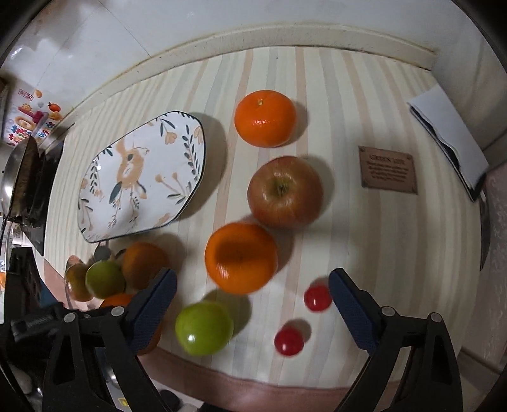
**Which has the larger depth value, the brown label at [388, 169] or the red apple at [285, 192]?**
The brown label is more distant.

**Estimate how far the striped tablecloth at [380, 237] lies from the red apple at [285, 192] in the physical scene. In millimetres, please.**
It comes to 114 mm.

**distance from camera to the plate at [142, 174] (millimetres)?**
Maybe 237 mm.

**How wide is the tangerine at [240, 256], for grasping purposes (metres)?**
The tangerine at [240, 256]: about 0.060 m.

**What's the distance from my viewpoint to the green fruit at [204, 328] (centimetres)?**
About 14.2 cm.

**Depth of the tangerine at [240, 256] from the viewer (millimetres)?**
Maybe 147 mm.

